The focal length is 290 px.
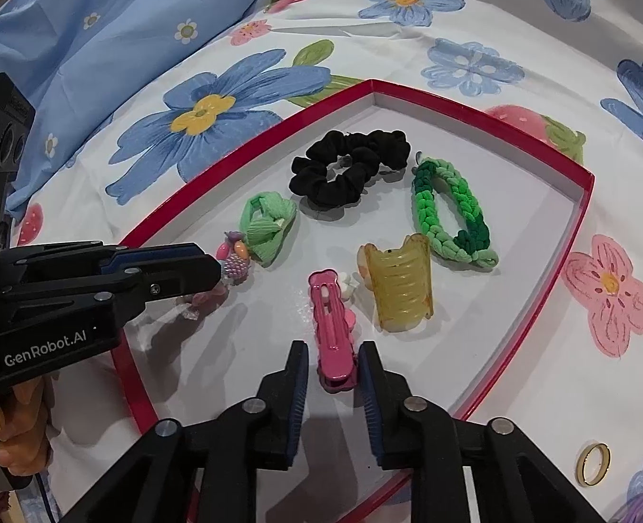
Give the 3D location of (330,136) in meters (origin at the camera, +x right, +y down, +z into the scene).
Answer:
(0.006, -0.088, 0.194)

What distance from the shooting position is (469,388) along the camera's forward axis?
0.356ft

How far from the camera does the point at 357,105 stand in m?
0.24

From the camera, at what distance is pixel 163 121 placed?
0.998 feet

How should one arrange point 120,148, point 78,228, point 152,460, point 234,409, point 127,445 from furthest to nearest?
1. point 120,148
2. point 78,228
3. point 127,445
4. point 234,409
5. point 152,460

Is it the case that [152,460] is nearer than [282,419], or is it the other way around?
[152,460]

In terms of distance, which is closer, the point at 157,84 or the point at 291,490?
the point at 291,490

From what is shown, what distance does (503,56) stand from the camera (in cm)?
22.0

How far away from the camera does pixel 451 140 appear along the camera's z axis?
0.20 metres

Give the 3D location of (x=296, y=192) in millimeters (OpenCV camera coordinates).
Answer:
(-16, -44, 185)

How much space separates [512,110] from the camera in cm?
19.7

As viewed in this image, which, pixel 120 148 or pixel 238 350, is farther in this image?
pixel 120 148

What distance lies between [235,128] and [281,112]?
4.5 centimetres

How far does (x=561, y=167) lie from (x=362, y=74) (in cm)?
21.8

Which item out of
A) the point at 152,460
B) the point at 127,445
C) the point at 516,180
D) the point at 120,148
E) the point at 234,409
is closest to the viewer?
the point at 152,460

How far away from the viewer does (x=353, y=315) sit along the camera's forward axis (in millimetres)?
133

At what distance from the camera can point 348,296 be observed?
14.4cm

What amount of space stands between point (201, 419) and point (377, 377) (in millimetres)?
96

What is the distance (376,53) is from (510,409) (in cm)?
36.5

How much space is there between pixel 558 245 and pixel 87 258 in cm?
26.8

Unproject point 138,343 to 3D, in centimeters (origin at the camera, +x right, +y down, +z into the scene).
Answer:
(-11.7, 5.0, 15.5)

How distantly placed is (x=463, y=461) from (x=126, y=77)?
614 millimetres

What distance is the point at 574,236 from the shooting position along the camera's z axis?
109 millimetres
